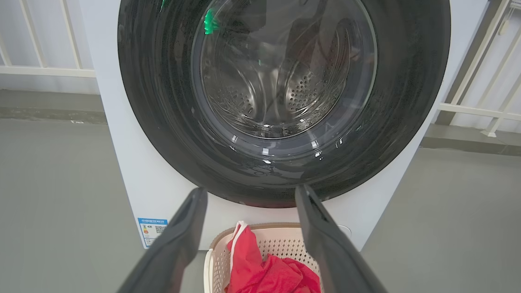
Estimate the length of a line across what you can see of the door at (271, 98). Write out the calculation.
True span: about 45.2 cm
Edge pixels: (128, 98), (435, 98)
Span in the image = 435 - 128 = 307 px
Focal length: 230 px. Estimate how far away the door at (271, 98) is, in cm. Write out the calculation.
Depth = focal length * true span / span in the image = 230 * 45.2 / 307 = 33.9 cm
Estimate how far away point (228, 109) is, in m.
0.39
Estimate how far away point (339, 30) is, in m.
0.33
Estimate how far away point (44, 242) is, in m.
0.54
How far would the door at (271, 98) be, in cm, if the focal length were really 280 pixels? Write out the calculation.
Depth = focal length * true span / span in the image = 280 * 45.2 / 307 = 41.2 cm
